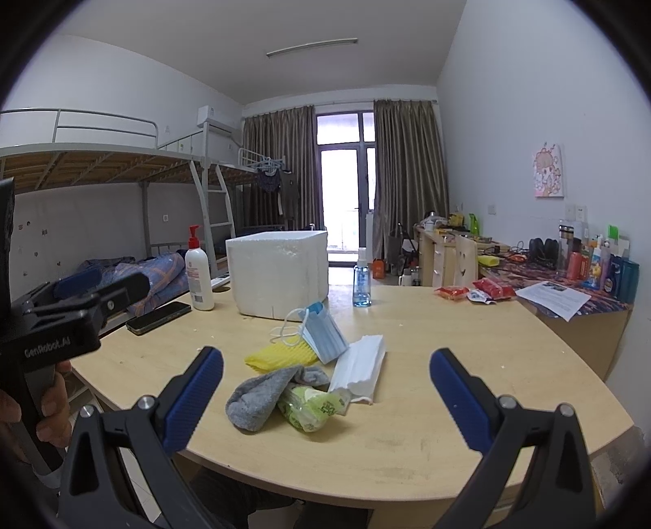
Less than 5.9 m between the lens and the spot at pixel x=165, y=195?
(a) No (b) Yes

b

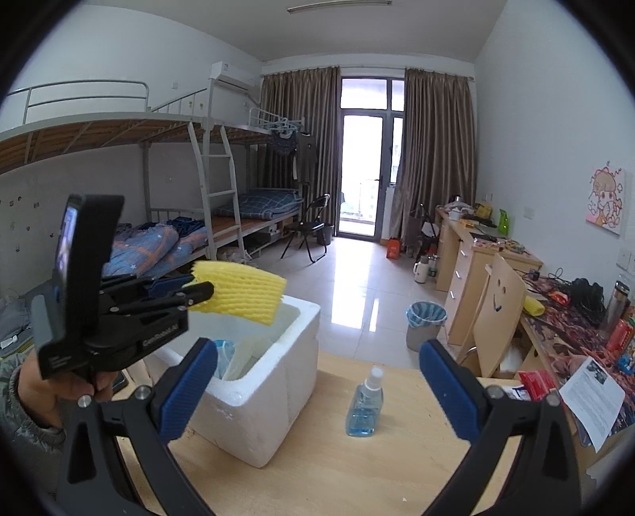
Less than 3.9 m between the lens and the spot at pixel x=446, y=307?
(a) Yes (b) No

a

